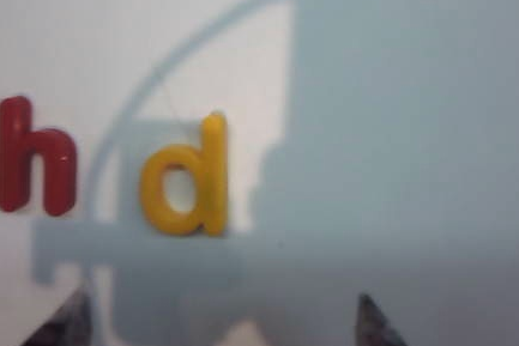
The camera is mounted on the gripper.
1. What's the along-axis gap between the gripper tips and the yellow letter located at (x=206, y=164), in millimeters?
The yellow letter located at (x=206, y=164): 52 mm.
